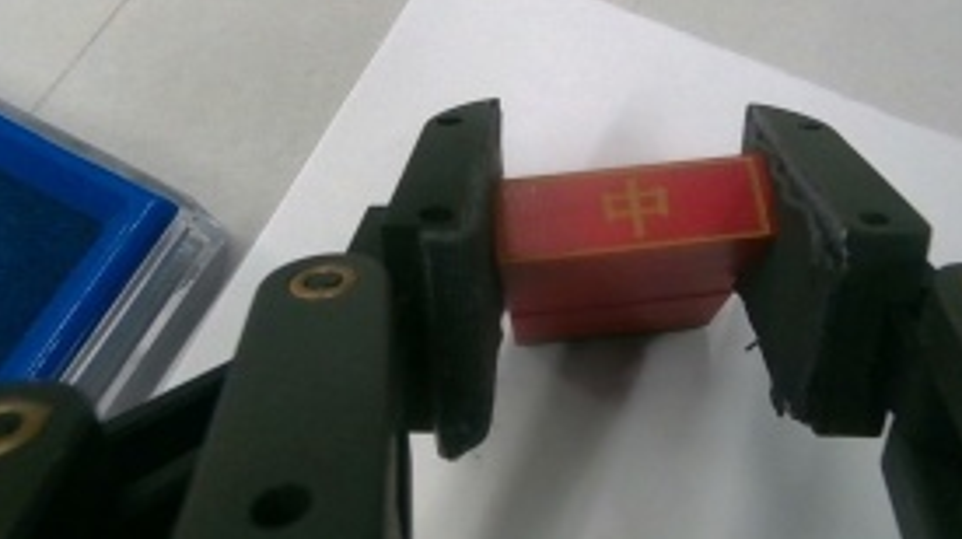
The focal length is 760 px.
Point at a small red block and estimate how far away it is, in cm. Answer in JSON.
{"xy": [627, 243], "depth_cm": 9.5}
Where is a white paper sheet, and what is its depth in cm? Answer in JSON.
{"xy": [655, 523], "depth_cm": 11.5}
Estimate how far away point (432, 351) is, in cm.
8.4
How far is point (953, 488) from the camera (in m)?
0.075
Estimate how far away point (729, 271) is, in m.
0.103
